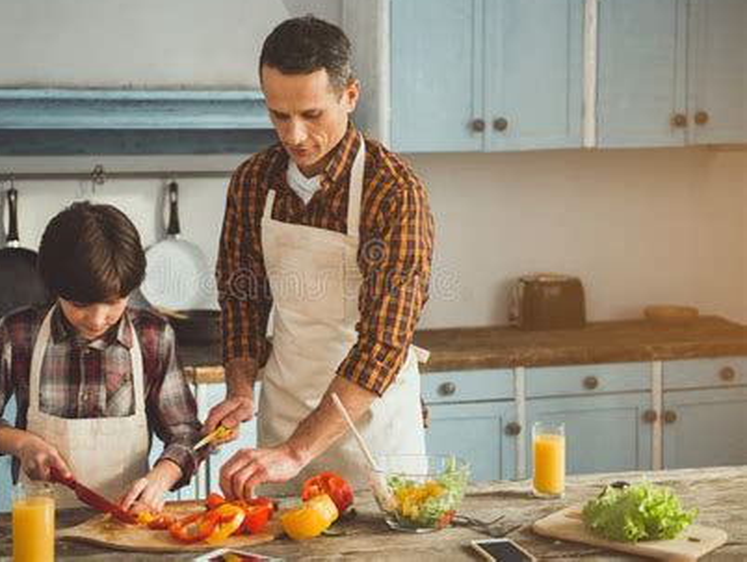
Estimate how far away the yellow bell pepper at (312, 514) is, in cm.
239.1
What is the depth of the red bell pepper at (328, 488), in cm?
251.0
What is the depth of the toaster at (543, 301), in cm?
490.6
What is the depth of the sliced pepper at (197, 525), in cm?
237.7
